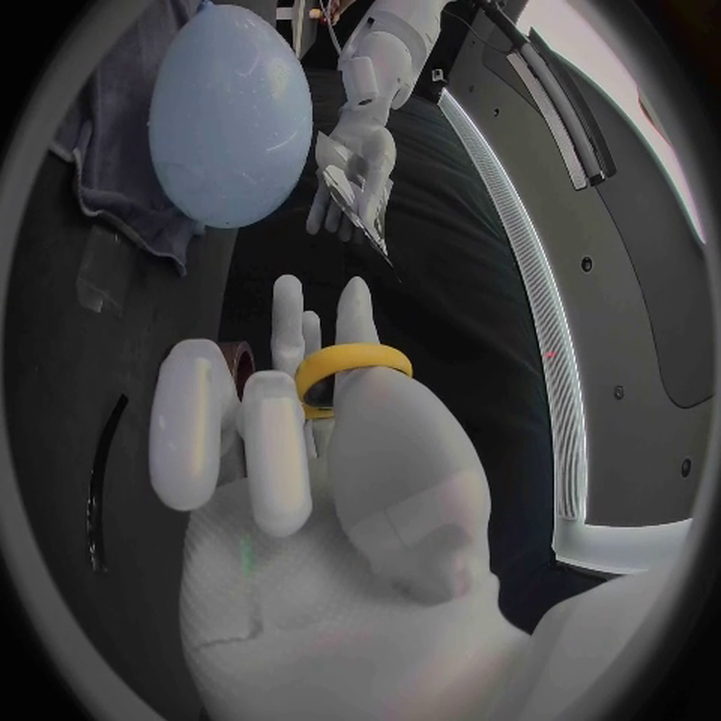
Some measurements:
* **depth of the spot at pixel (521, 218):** 42.2 inches
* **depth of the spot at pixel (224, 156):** 4.3 inches
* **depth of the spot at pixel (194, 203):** 5.3 inches
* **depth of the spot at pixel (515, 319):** 40.5 inches
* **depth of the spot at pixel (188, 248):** 8.6 inches
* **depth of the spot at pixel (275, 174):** 5.8 inches
